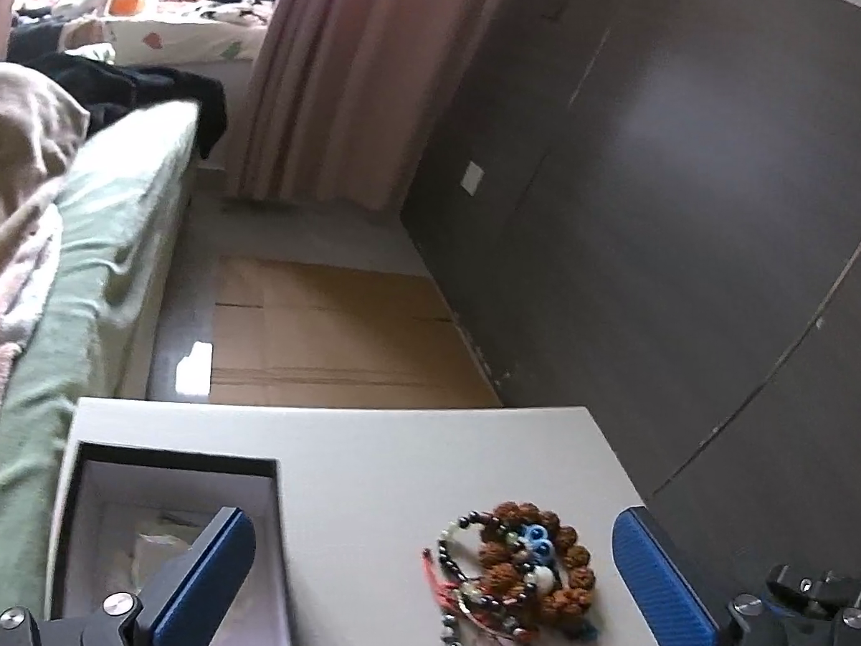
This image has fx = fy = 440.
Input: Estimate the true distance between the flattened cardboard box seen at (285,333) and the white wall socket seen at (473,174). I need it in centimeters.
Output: 71.9
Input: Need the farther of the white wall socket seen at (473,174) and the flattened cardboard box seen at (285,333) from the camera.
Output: white wall socket
